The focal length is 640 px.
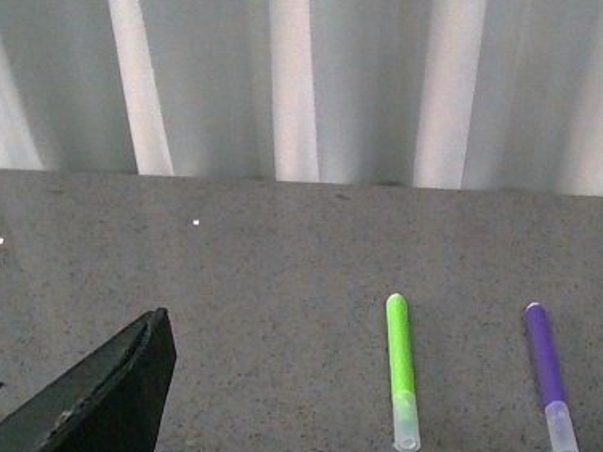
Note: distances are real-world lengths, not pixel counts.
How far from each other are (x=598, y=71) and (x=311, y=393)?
412 millimetres

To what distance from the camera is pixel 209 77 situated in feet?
2.148

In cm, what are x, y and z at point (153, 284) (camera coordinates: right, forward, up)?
(-12.0, 54.0, -4.7)

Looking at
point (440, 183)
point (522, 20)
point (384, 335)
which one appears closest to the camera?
point (384, 335)

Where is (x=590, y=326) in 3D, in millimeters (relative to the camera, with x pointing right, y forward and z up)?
(226, 481, -78)

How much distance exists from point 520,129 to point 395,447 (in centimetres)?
38.7

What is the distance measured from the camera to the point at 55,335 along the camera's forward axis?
49.1 cm

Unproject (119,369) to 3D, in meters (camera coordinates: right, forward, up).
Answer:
(-0.023, 0.085, -0.018)

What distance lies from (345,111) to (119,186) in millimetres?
247

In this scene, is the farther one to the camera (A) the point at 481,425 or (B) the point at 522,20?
(B) the point at 522,20

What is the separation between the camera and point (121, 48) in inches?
24.12

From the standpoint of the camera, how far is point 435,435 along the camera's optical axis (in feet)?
1.317

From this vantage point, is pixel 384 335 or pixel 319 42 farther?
pixel 319 42

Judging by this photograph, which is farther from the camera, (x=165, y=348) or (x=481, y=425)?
(x=481, y=425)

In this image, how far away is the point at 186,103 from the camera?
65.3 cm

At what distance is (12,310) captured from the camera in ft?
1.697

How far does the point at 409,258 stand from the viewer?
562mm

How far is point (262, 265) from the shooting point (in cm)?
55.8

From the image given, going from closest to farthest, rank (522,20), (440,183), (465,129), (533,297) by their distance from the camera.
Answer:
(533,297) < (522,20) < (465,129) < (440,183)

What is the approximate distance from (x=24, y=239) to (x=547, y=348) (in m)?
0.456

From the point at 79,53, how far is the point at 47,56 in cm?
3.0

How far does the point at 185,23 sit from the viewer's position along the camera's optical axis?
24.09 inches

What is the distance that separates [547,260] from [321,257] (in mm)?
202
